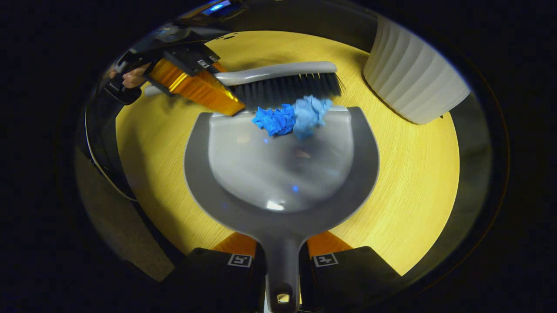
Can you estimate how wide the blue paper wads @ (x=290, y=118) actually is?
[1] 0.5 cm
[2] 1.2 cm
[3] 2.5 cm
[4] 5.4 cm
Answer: 4
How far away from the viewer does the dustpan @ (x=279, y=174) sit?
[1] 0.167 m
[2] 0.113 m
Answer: 1
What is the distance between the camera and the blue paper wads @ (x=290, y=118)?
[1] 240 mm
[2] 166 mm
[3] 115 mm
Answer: 2
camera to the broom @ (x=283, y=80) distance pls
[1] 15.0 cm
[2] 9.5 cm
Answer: 1
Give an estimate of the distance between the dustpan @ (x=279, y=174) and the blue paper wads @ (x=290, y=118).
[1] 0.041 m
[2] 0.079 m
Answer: 2
